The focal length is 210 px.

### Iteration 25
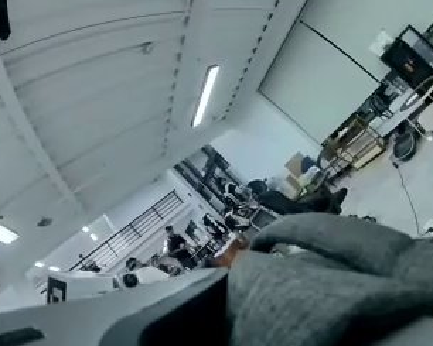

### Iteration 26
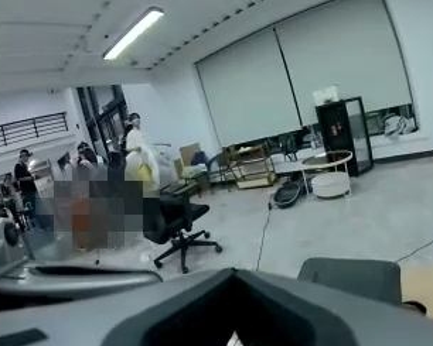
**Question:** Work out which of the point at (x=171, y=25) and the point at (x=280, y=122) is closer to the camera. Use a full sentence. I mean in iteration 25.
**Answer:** Of the point at (x=171, y=25) and the point at (x=280, y=122), the one in front from the camera's view is the point at (x=171, y=25).

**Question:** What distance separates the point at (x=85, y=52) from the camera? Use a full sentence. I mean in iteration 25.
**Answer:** The distance from the camera to the point at (x=85, y=52) is 158 cm.

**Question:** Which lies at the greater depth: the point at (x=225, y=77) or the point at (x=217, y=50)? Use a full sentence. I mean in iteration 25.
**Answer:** Depth comparison of the point at (x=225, y=77) and the point at (x=217, y=50): the farther is the point at (x=225, y=77).

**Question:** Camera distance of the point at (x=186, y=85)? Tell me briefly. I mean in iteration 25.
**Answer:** The point at (x=186, y=85) sits 289 cm from the camera.

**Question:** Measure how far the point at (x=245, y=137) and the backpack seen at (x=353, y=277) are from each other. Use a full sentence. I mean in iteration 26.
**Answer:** As the crow flies, the point at (x=245, y=137) to the backpack seen at (x=353, y=277) is 353 cm.

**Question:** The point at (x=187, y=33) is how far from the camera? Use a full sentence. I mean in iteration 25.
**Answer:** Relative to the camera, the point at (x=187, y=33) sits at a depth of 216 cm.

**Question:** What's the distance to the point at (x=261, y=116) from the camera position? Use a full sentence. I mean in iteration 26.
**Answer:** The camera sees the point at (x=261, y=116) at a depth of 355 cm.

